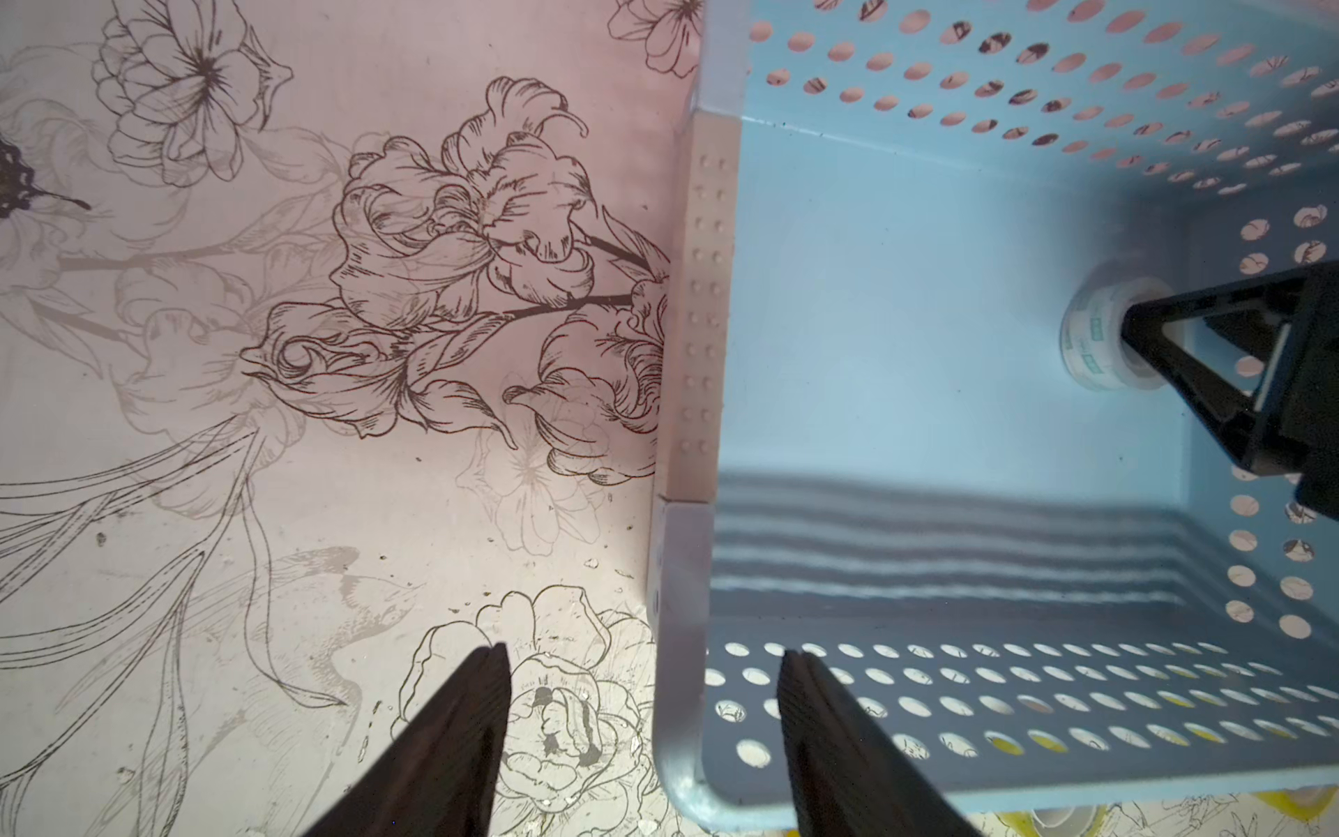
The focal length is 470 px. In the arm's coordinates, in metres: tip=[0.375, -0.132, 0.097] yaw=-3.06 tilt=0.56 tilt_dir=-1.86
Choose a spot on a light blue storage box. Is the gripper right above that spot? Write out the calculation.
Light blue storage box: at (905, 326)
Going straight down, the gripper lands at: (645, 671)
Error right in the image ≈ 0.130 m
Error up in the image ≈ 0.088 m
Image right, in the arm's axes = (cos(yaw), sin(yaw)) = (cos(-3.06), sin(-3.06)) = (-0.997, -0.082)
Image up, in the arm's axes = (-sin(yaw), cos(yaw)) = (0.082, -0.997)
Move = error right × image right + error up × image up = 0.130 × (-0.997, -0.082) + 0.088 × (0.082, -0.997) = (-0.122, -0.098) m
Target = tip + move = (0.375, -0.132) + (-0.122, -0.098) = (0.253, -0.230) m
Distance to move = √((-0.122)² + (-0.098)²) = 0.156 m
Lined up (within 0.02 m)? 0.156 ≥ 0.02, so no
